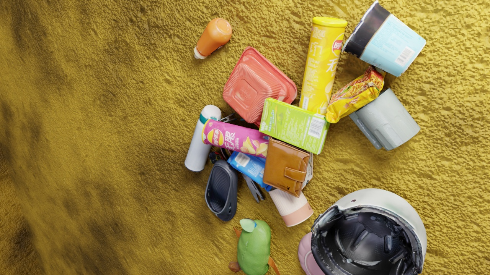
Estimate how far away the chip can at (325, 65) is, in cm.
76.8
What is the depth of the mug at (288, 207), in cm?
95.5
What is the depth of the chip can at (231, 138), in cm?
92.3
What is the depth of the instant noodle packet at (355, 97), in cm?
72.4
